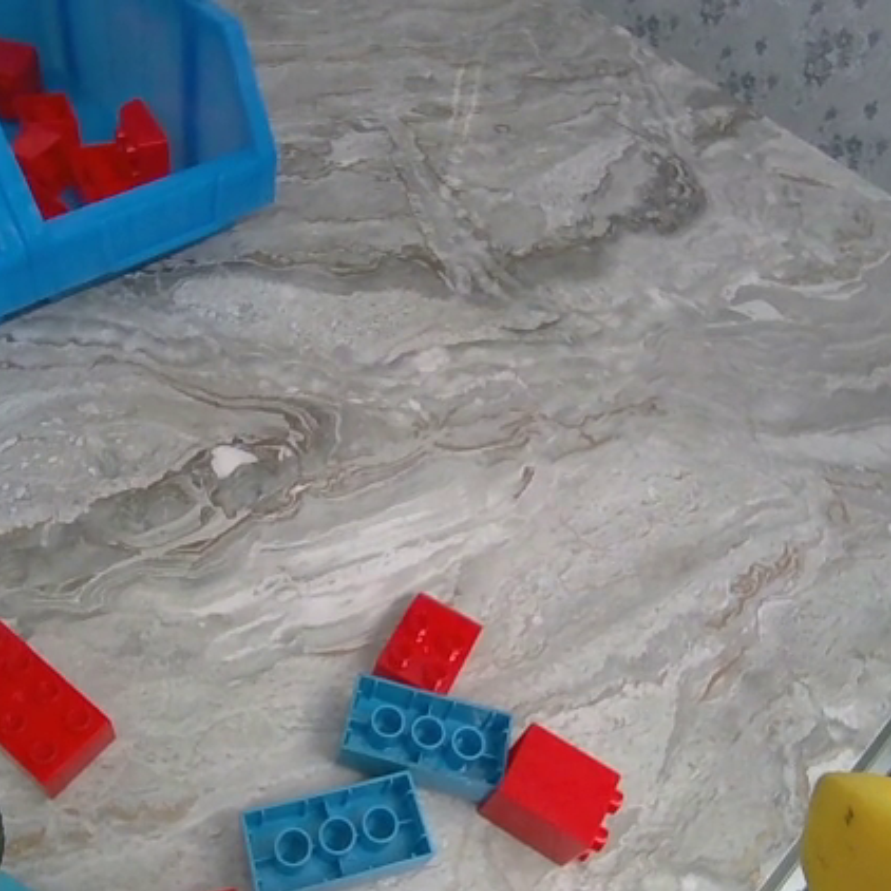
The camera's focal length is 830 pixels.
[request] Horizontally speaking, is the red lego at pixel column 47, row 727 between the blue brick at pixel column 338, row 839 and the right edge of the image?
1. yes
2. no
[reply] 2
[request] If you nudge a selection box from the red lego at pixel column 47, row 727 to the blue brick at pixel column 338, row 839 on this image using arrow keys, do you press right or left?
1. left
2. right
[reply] 2
